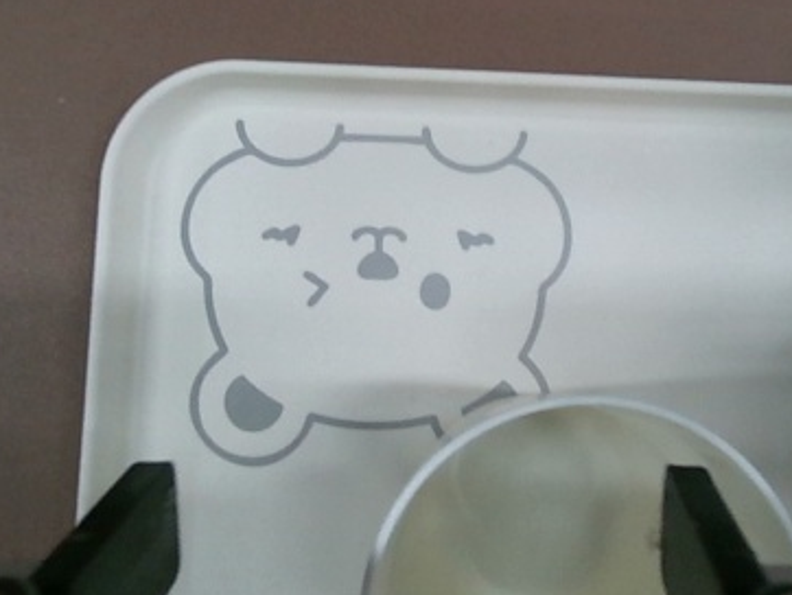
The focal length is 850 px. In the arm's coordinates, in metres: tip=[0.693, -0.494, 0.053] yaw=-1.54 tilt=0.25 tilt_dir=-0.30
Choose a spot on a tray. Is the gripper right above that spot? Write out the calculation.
Tray: at (346, 254)
Spot straight below the gripper: (417, 469)
Offset right in the picture ≈ -0.018 m
Offset up in the picture ≈ 0.055 m
Picture right, in the arm's axes = (cos(yaw), sin(yaw)) = (cos(-1.54), sin(-1.54)) = (0.031, -1.000)
Picture up, in the arm's axes = (-sin(yaw), cos(yaw)) = (1.000, 0.031)
Move = offset right * picture right + offset up * picture up = -0.018 * (0.031, -1.000) + 0.055 * (1.000, 0.031) = (0.054, 0.020) m
New position = tip + move = (0.693, -0.494) + (0.054, 0.020) = (0.747, -0.474) m
Length of the move = sqrt(0.054^2 + 0.020^2) = 0.058 m
Lined up (within 0.02 m)? 0.058 >= 0.02, so no
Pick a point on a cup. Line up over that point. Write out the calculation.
Cup: at (513, 582)
Spot straight below the gripper: (417, 469)
Offset right in the picture ≈ 0.024 m
Offset up in the picture ≈ -0.030 m
Picture right, in the arm's axes = (cos(yaw), sin(yaw)) = (cos(-1.54), sin(-1.54)) = (0.031, -1.000)
Picture up, in the arm's axes = (-sin(yaw), cos(yaw)) = (1.000, 0.031)
Move = offset right * picture right + offset up * picture up = 0.024 * (0.031, -1.000) + (-0.030) * (1.000, 0.031) = (-0.029, -0.025) m
New position = tip + move = (0.693, -0.494) + (-0.029, -0.025) = (0.664, -0.519) m
Length of the move = sqrt((-0.029)^2 + (-0.025)^2) = 0.038 m
Lined up to begin with (within 0.02 m)? 0.038 >= 0.02, so no
